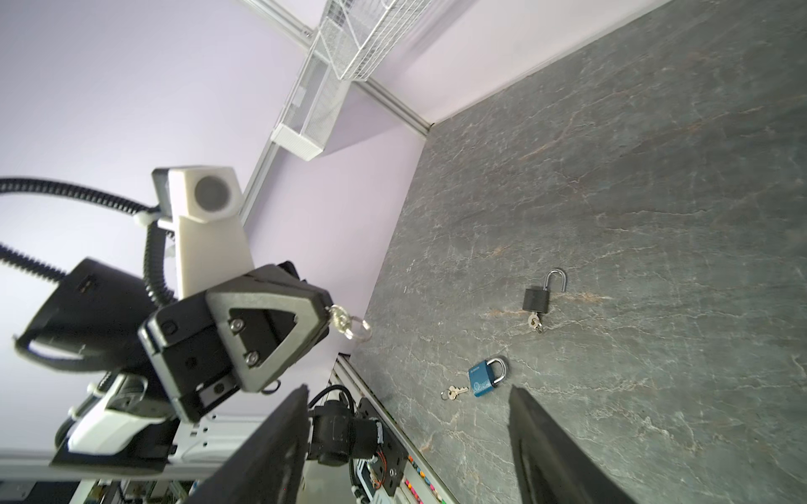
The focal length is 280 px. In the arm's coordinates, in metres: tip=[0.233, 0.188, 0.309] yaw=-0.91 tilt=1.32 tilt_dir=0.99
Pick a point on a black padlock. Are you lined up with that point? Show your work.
Black padlock: pixel (536, 298)
Where the gripper would land, going straight down: (688, 452)
Offset right in the picture ~ -0.080 m
Offset up in the picture ~ 0.170 m
Picture right, in the arm's axes = (cos(yaw), sin(yaw)) = (cos(-0.91), sin(-0.91)) = (0.614, -0.790)
Picture up, in the arm's axes = (-sin(yaw), cos(yaw)) = (0.790, 0.614)
Move = offset right * picture right + offset up * picture up = -0.080 * (0.614, -0.790) + 0.170 * (0.790, 0.614) = (0.085, 0.168) m
Target = tip + move = (0.233, 0.188) + (0.085, 0.168) = (0.318, 0.356) m
Length of the move = sqrt(0.085**2 + 0.168**2) = 0.188 m
Lined up (within 0.02 m)? 0.188 >= 0.02, so no
